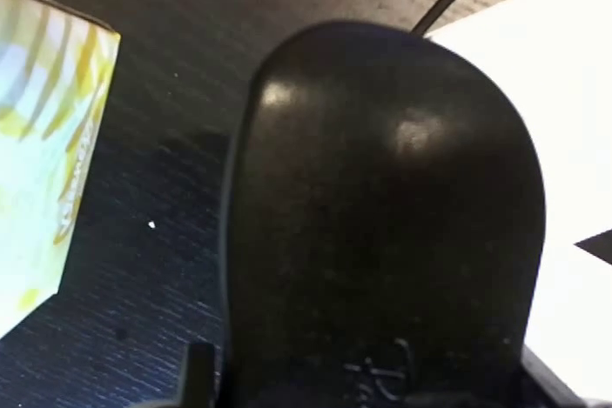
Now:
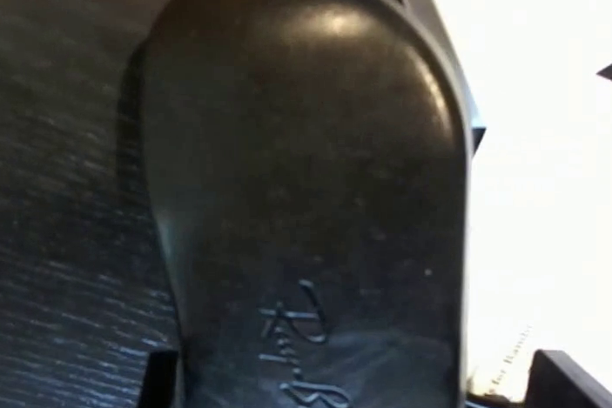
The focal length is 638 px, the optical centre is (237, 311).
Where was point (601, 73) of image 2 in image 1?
[577, 244]
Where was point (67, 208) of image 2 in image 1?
[217, 271]
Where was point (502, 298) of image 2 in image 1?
hidden
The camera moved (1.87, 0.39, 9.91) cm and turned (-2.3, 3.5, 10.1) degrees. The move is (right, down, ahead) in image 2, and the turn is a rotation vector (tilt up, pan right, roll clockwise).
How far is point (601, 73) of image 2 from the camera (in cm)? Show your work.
In image 1: (577, 244)
Lens distortion: small
Without the rotation = (577, 244) rotated by (2.3, -3.5, -10.1) degrees = (512, 166)
Disparity in y = 166 - 73 = 93 px
Pixels from centre = 166 - 311 = -145 px
Depth = (focal length × move down - pixels from centre × move ahead) / disparity = (638 × 0.39 - (-145) × 9.91) / 93 = (248.82 - (-1436.95)) / 93 = 1685.77 / 93 = 18.1 cm
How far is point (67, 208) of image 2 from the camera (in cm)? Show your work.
In image 1: (217, 271)
Lens distortion: small
Without the rotation = (217, 271) rotated by (2.3, -3.5, -10.1) degrees = (169, 253)
Disparity in x = 169 - 67 = 102 px
Pixels from centre = 169 - 237 = -68 px
Depth = (focal length × move right - pixels from centre × move ahead) / disparity = (638 × 1.87 - (-68) × 9.91) / 102 = (1193.06 - (-673.88)) / 102 = 1866.94 / 102 = 18.3 cm
